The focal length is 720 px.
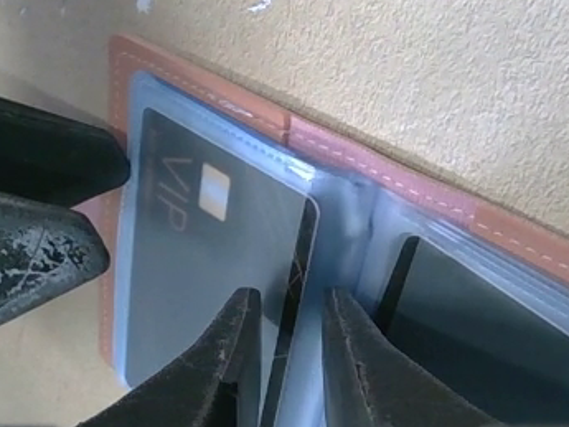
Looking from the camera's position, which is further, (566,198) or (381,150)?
(381,150)

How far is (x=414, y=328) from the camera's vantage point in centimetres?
13.6

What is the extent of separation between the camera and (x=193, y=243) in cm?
16.7

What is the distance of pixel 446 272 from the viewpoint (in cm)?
13.0

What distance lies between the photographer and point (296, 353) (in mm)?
155

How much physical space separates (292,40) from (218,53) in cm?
2.2

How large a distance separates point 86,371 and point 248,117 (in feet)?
0.43

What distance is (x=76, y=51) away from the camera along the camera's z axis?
0.628 feet

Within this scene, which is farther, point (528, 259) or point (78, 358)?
point (78, 358)

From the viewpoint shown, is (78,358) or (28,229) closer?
(28,229)

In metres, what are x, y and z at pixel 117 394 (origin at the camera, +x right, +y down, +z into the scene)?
(-0.054, 0.059, 0.234)

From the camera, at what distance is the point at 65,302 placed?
239mm

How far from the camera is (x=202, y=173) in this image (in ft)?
0.52

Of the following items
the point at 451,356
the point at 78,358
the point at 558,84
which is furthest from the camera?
the point at 78,358

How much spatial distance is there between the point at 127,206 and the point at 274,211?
52mm

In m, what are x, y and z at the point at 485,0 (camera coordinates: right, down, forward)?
(0.032, -0.034, 0.115)

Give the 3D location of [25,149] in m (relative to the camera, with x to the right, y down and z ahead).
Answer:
(-0.061, -0.015, 0.170)

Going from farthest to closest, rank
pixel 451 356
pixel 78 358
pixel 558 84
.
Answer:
pixel 78 358, pixel 451 356, pixel 558 84

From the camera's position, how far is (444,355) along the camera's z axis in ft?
0.43

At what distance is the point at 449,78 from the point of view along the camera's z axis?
0.12m

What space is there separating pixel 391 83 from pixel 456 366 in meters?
0.05

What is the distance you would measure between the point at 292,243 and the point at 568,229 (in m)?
0.05

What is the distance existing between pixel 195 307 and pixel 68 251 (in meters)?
0.04
